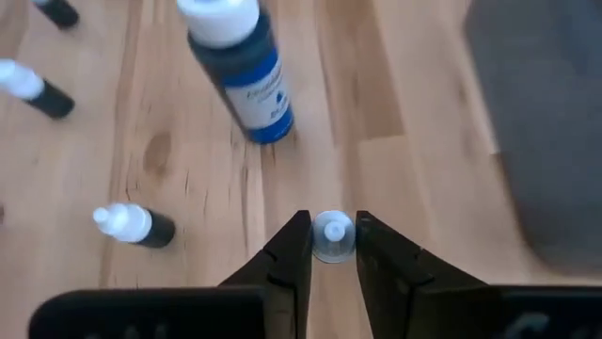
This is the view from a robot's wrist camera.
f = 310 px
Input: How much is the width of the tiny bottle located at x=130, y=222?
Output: 2 cm
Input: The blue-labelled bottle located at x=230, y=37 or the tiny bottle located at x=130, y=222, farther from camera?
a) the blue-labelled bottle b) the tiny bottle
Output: b)
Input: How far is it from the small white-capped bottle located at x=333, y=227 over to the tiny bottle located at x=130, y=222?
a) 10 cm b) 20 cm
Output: a)
